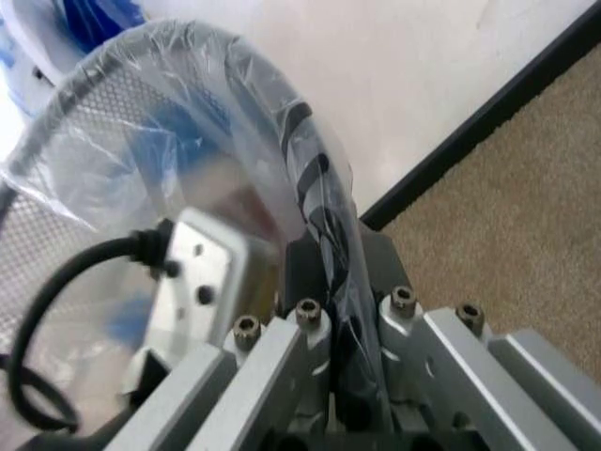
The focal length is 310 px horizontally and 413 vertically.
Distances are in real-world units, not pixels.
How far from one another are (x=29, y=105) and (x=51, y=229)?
23.3 centimetres

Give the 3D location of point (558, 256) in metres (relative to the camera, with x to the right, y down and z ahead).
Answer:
(0.334, 0.026, 0.387)

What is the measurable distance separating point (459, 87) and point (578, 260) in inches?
8.81

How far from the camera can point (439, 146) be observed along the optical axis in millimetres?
486

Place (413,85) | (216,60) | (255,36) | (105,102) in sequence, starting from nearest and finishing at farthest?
1. (216,60)
2. (105,102)
3. (255,36)
4. (413,85)

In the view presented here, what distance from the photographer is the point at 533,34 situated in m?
0.409

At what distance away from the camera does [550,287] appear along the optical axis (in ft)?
1.255

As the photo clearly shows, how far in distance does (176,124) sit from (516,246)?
45.5 cm

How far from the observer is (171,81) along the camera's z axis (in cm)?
14.1

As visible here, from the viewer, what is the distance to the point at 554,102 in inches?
17.23

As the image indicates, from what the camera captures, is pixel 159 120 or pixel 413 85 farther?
pixel 413 85

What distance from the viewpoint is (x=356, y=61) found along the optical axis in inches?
15.29

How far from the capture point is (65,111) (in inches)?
5.89

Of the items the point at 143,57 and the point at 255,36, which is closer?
the point at 143,57

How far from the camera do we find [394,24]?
37.2cm

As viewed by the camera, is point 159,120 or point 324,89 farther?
point 324,89

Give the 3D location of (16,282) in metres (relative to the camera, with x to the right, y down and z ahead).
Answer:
(-0.157, 0.022, 0.168)

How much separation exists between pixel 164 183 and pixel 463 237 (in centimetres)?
44.5

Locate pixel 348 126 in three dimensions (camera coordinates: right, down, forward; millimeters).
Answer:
(73, -111, 440)

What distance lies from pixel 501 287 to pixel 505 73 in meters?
0.231

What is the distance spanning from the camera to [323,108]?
0.417 meters

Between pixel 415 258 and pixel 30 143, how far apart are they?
19.32 inches

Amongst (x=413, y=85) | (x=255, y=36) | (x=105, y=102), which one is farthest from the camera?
(x=413, y=85)
